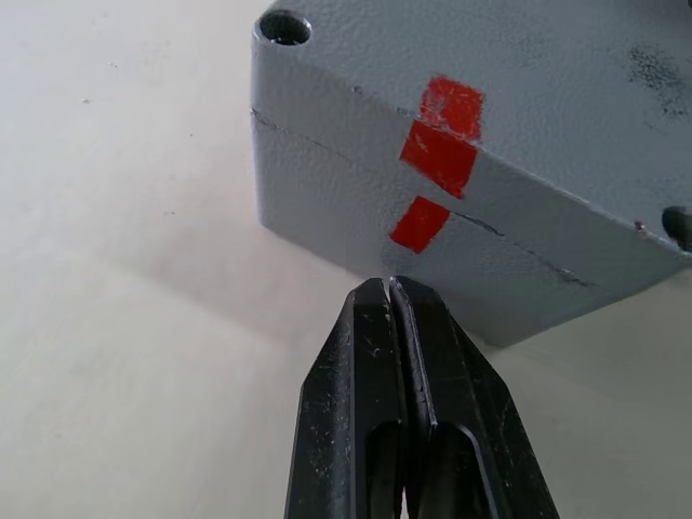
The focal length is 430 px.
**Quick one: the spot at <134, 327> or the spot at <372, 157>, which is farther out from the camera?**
The spot at <134, 327>

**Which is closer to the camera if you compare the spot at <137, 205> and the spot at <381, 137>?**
The spot at <381, 137>

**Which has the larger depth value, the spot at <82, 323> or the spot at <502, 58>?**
The spot at <82, 323>

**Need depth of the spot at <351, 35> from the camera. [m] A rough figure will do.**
0.06 m

